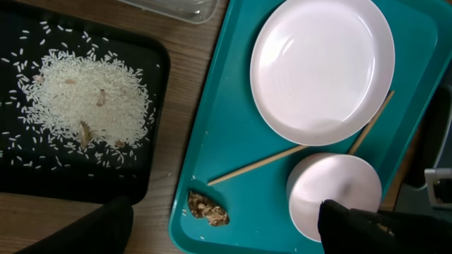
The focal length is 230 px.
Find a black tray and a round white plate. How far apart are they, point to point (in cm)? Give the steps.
Black tray: pixel (65, 183), depth ≈ 27.6 cm
Round white plate: pixel (322, 59), depth ≈ 28.8 cm
Offset across the image ≈ 35.1 cm
Depth offset = 28.8 − 27.6 = 1.2 cm
Straight-line distance = √(offset across the image² + depth offset²) = √(35.1² + 1.2²) = 35.1 cm
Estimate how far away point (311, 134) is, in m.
0.31
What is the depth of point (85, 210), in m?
0.29
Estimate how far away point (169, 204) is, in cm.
30.9
